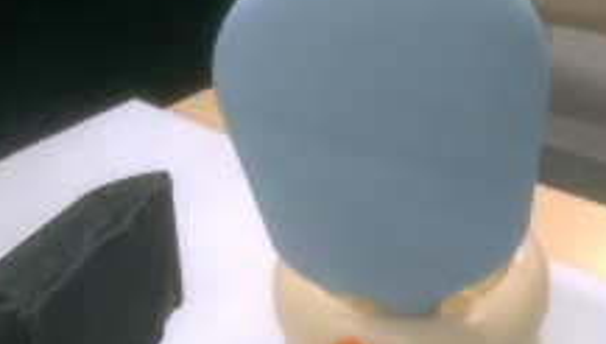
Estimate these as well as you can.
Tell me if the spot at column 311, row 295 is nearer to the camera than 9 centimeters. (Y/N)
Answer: N
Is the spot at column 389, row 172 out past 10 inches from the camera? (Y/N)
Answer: N
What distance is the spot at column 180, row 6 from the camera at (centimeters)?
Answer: That's 152.7 centimeters.
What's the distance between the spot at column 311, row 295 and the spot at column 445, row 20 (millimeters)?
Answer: Estimated: 121 millimeters.
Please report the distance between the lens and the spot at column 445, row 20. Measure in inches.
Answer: Roughly 4.5 inches.
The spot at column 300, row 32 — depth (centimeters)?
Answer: 12.2 centimeters.
